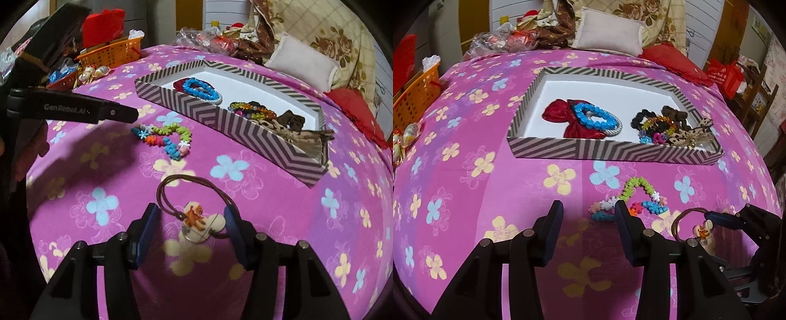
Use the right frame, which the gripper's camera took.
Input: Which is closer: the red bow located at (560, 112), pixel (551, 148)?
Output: Pixel (551, 148)
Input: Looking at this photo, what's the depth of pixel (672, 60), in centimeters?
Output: 52.1 cm
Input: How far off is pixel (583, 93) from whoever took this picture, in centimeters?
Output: 26.7 cm
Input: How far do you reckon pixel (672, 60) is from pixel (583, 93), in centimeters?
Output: 61.3 cm
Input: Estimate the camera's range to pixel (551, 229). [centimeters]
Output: 8.3 cm
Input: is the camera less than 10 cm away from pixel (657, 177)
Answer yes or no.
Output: No
